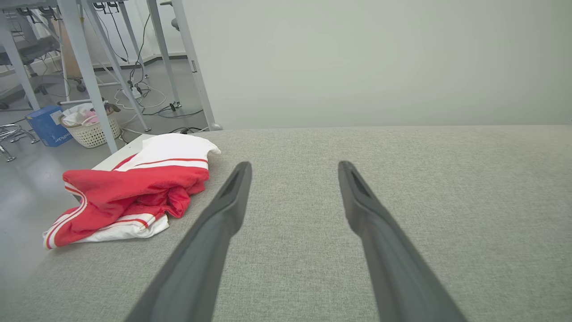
- The surface at (x=474, y=308) is it farther from camera than the surface at (x=225, y=221)?
- yep
- Estimate how far from the lens the surface at (x=187, y=33) is.
- 597 millimeters
- What's the z-distance of the surface at (x=116, y=228) from the camera?
- 261 millimeters
- Which of the surface at (x=419, y=75) or the surface at (x=142, y=56) is the shorter distance from the camera?
- the surface at (x=419, y=75)
- I'd like the distance from the camera to the surface at (x=348, y=15).
- 529 millimeters
